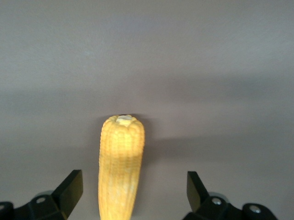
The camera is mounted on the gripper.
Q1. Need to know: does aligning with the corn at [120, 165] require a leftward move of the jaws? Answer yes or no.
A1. Yes

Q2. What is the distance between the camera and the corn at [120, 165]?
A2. Roughly 19.3 cm from the viewpoint.

